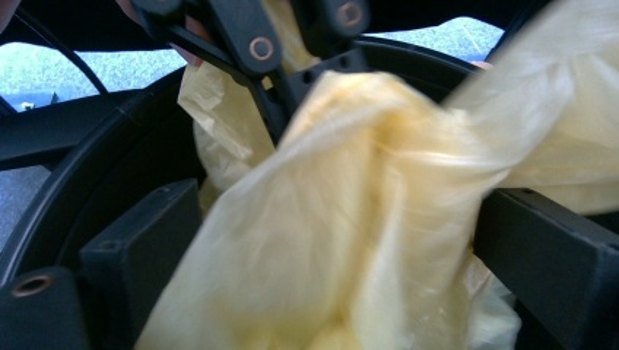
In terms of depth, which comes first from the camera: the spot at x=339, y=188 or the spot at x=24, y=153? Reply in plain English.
The spot at x=339, y=188 is the nearer one.

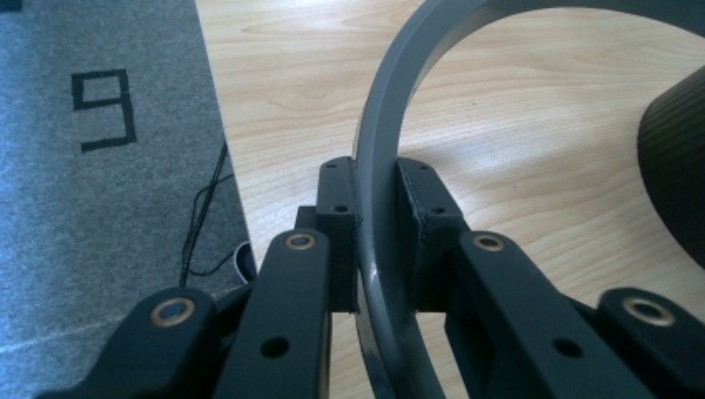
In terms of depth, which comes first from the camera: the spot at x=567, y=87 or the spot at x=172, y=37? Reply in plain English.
The spot at x=567, y=87 is the nearer one.

